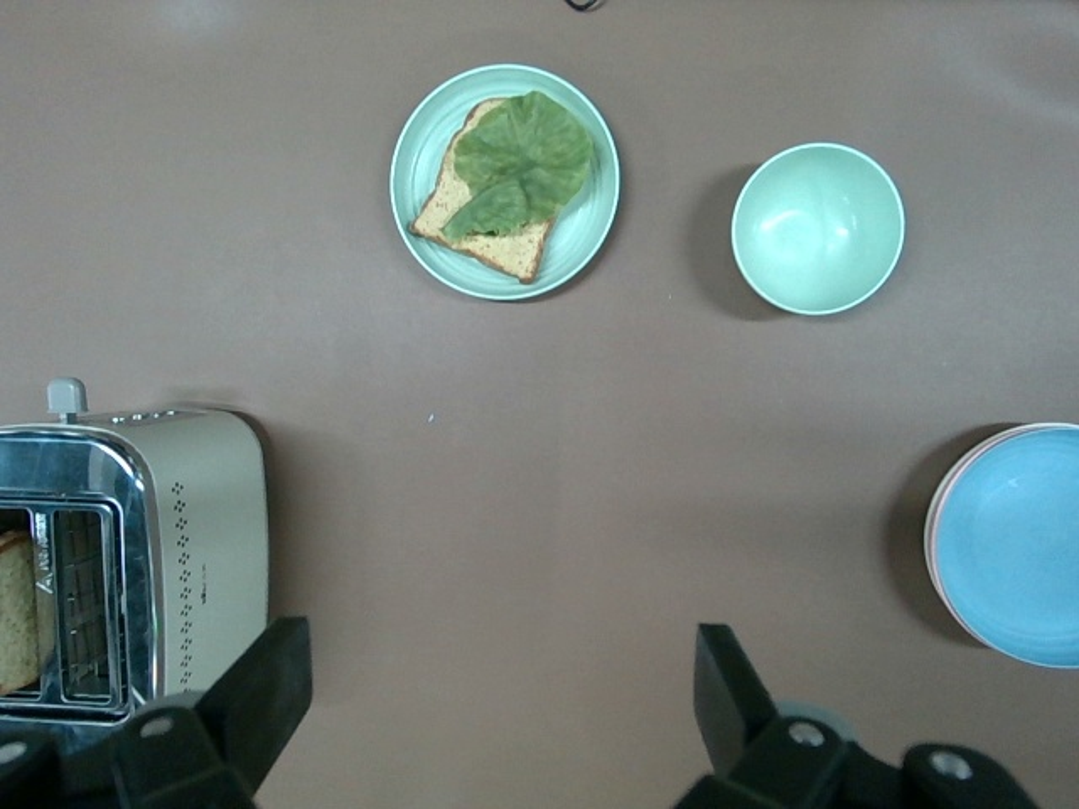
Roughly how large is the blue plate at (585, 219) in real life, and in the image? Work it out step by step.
True size ~ 19.9 cm
Opposite edges: (504, 64), (504, 299)
Size in the image = 299 - 64 = 235 px
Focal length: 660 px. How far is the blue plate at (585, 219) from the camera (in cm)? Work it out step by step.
Distance = focal length * true size / size in the image = 660 * 19.9 / 235 = 55.9 cm
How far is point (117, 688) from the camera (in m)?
0.47
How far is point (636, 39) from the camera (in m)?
0.56
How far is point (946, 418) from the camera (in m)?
0.57
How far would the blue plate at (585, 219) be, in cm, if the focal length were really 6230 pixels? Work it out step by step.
Distance = focal length * true size / size in the image = 6230 * 19.9 / 235 = 527.6 cm
